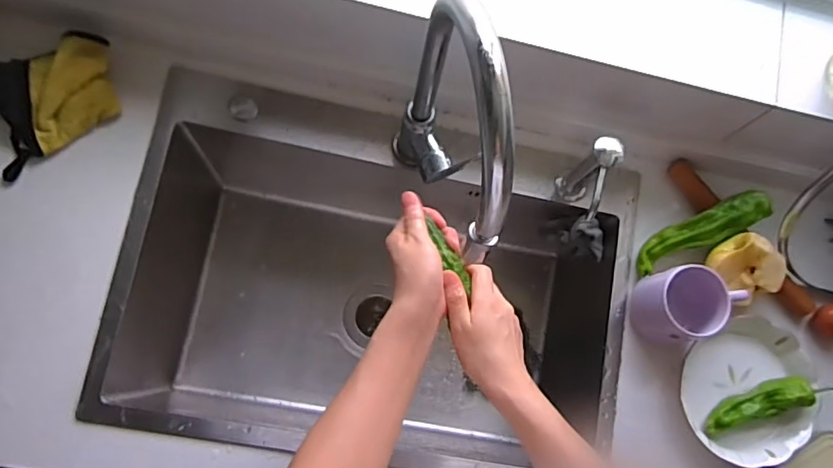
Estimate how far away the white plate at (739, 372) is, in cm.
70.5
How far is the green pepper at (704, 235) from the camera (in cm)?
71.4
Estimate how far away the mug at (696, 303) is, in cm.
67.9
